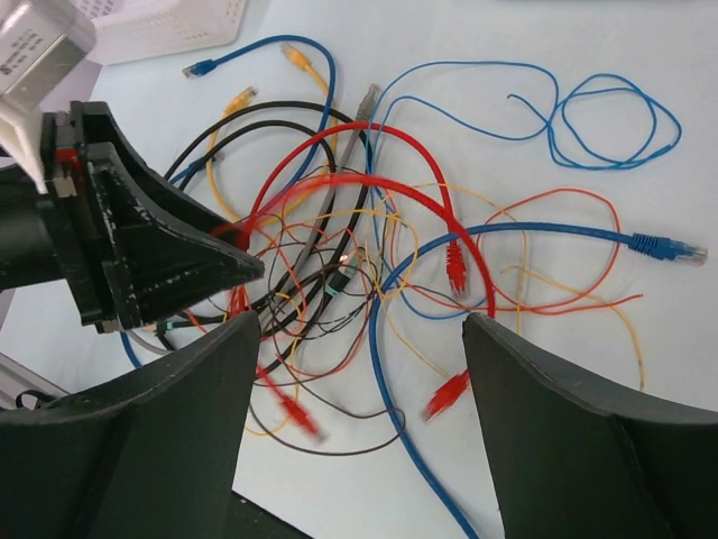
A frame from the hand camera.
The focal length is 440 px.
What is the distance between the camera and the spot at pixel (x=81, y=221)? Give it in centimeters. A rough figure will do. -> Approximately 20 centimeters.
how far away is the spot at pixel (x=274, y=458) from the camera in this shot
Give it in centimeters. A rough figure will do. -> The spot at pixel (x=274, y=458) sits about 39 centimeters away.
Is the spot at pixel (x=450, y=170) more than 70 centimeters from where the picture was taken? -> Nope.
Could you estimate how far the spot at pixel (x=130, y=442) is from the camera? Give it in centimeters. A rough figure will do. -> About 7 centimeters from the camera.
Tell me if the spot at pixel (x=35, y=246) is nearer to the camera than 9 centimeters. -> Nope.
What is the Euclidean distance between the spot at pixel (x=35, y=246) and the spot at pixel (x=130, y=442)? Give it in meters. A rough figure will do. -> 0.18 meters or so.
